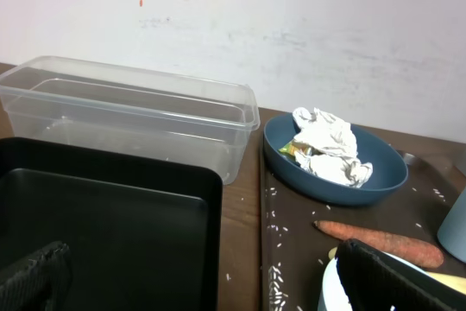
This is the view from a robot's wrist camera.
(1) Before grasping, the arm should get the brown tray at (412, 206) into the image centre. Should the camera yaw right or left?
A) right B) left
Solution: A) right
(2) Is the bowl at (376, 152) closer to the left or right edge of the photo?
A) left B) right
Solution: B) right
